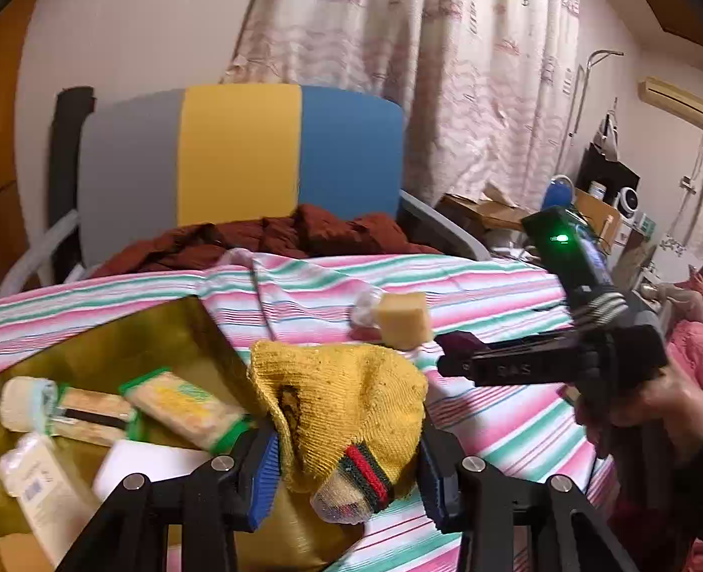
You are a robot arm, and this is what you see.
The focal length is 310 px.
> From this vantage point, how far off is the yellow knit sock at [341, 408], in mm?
92 mm
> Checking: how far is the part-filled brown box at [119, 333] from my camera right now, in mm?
244 mm
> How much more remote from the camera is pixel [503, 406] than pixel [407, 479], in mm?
211 mm
